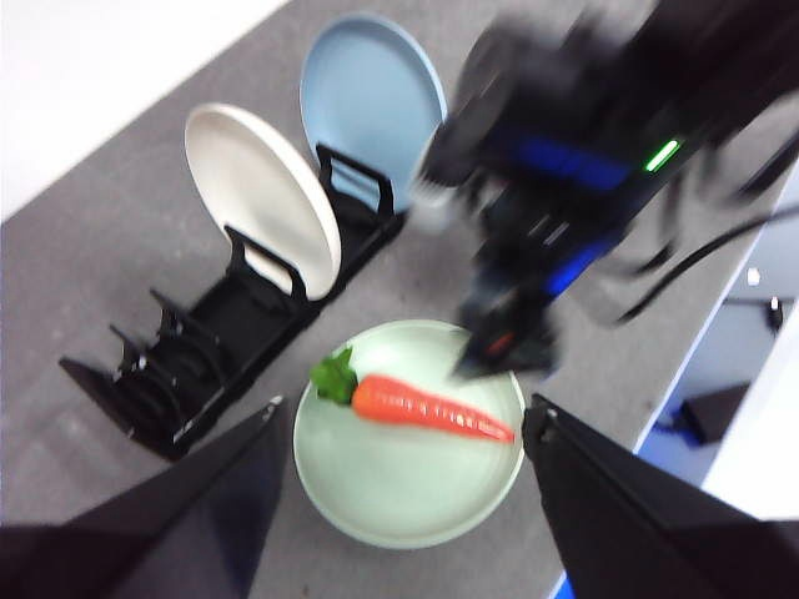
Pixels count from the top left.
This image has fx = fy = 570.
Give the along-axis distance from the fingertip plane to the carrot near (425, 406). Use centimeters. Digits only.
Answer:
31.3
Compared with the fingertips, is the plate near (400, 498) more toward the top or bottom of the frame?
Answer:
bottom
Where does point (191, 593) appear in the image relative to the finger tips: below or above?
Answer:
below
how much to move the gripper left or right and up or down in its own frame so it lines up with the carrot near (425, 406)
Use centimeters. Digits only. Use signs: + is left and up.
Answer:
(-1.4, -18.6)
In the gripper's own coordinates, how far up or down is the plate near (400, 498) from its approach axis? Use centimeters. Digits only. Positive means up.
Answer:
-25.1
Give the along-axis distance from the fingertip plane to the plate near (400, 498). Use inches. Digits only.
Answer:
10.7
